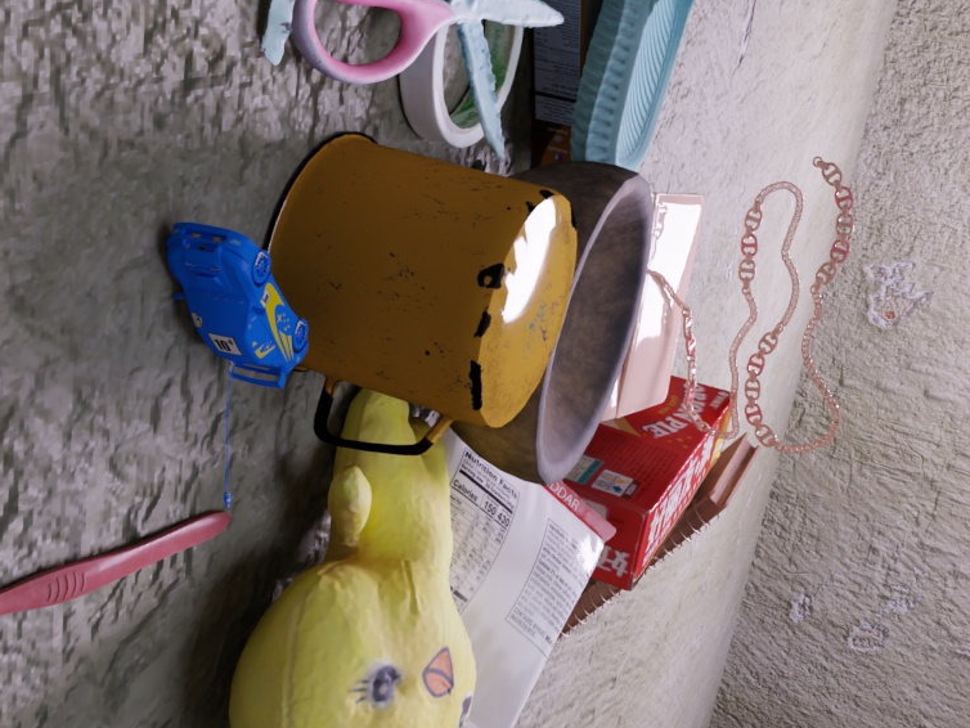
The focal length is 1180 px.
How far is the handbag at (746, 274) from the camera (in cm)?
76.1
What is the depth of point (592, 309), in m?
0.558
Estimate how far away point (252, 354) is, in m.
0.383
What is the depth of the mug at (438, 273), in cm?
47.0
